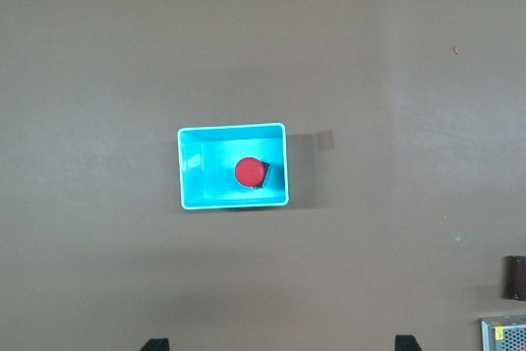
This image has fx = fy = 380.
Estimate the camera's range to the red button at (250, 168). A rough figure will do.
About 49 centimetres.
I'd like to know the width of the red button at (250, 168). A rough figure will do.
About 4 centimetres.
